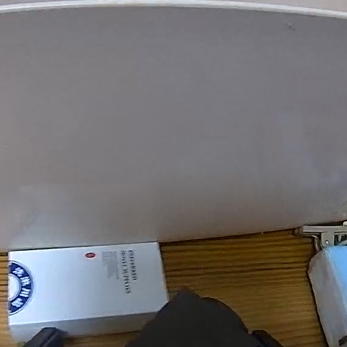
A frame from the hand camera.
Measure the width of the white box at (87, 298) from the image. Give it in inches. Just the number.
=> 1.3
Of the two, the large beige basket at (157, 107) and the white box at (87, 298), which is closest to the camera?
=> large beige basket
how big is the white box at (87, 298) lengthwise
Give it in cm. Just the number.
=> 5.9
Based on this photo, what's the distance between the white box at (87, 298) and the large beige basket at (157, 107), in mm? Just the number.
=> 78
